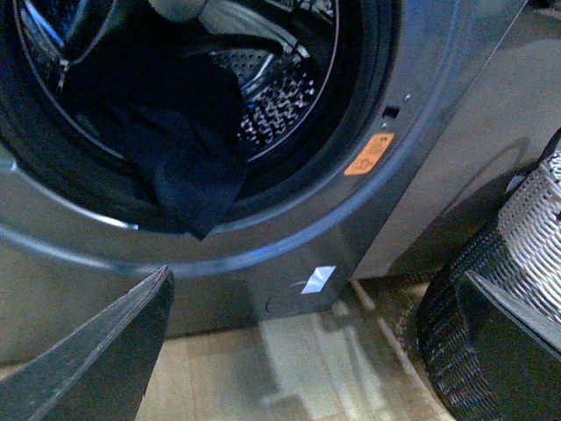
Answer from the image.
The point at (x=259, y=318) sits 68.2 centimeters from the camera.
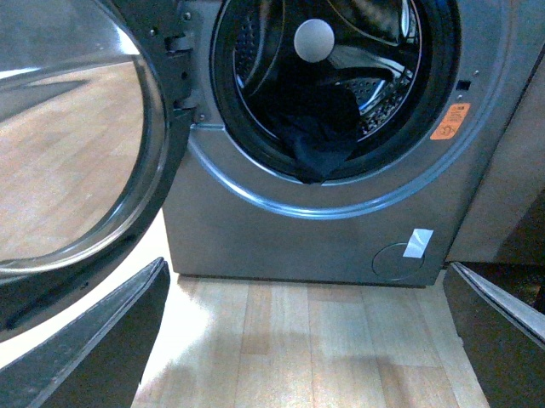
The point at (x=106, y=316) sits 7.3 centimeters from the camera.
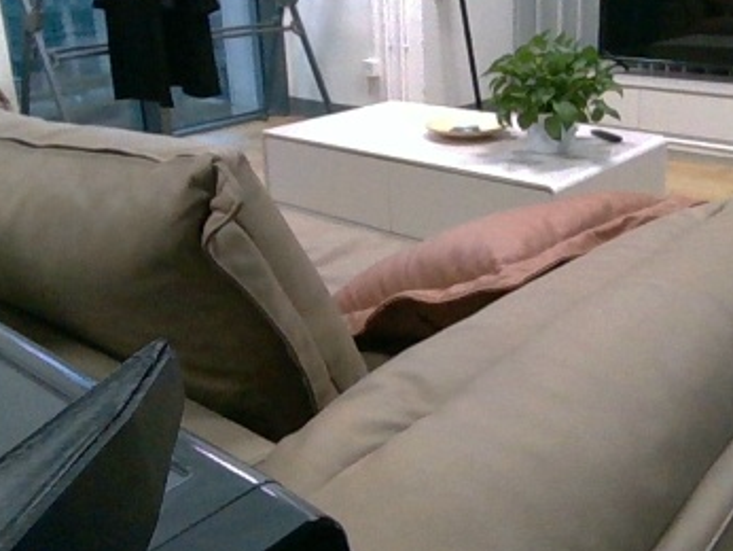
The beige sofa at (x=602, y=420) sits 60.1 centimeters from the camera.
